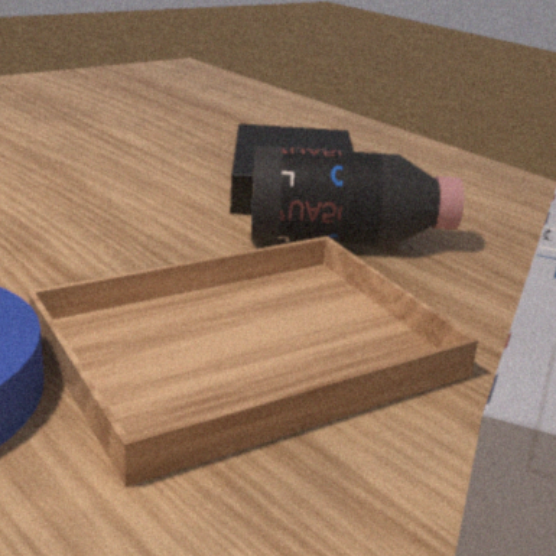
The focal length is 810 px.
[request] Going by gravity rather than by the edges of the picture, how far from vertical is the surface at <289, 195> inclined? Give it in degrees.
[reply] 20 deg
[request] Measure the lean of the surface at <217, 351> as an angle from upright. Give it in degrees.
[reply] 90 deg
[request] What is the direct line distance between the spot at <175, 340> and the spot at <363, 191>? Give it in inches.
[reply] 5 inches
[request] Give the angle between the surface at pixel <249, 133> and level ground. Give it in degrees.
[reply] 0 deg
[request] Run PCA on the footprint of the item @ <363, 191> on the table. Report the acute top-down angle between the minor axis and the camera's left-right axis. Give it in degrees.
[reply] 87 deg
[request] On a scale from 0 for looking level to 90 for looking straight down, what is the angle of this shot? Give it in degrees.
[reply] 26 deg
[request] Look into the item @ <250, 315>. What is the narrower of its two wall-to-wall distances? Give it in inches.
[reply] 4 inches
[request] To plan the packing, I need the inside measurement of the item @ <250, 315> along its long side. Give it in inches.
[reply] 6 inches
